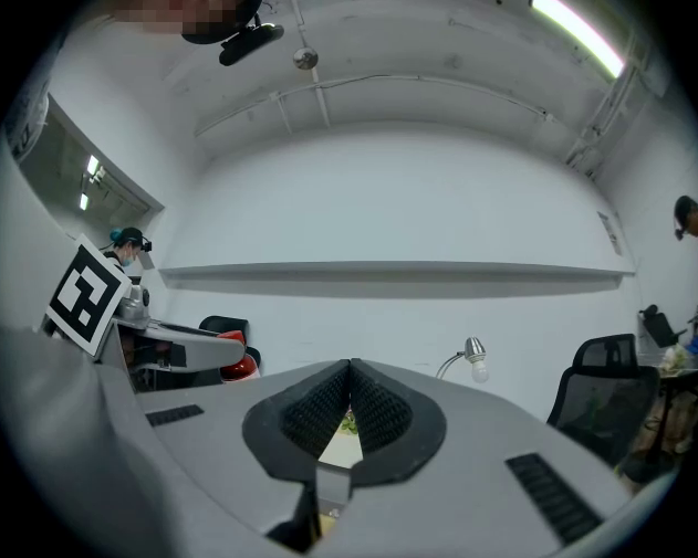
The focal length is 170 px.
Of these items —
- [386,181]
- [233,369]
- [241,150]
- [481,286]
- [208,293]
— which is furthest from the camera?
[241,150]

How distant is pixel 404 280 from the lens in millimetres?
939

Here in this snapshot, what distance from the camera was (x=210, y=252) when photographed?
1.03 metres

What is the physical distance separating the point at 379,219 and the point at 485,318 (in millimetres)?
845

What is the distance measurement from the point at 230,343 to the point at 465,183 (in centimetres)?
143.0

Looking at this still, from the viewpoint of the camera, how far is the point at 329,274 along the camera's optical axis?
39.72 inches

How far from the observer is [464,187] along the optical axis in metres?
0.93

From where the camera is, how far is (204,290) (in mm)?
1118

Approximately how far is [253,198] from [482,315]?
1792 mm

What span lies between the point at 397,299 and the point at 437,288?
24.6 cm

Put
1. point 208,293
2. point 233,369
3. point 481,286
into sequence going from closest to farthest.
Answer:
point 233,369
point 481,286
point 208,293

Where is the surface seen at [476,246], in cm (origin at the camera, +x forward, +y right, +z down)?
(77.9, 69.8, -17.5)

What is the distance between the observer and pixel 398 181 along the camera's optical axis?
39.41 inches

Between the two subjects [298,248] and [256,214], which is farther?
[256,214]

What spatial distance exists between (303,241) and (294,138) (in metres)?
1.42

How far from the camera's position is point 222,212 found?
3.838 feet

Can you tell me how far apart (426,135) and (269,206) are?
154.3 cm

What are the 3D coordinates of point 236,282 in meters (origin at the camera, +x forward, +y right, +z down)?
(1.090, -0.826, 0.026)

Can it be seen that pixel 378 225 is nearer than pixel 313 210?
Yes

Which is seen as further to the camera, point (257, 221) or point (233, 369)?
point (257, 221)

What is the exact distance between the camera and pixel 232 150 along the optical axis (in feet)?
5.33

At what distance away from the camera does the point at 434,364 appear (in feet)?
2.53

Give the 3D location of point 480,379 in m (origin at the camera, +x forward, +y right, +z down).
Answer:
(0.341, 0.353, 0.272)
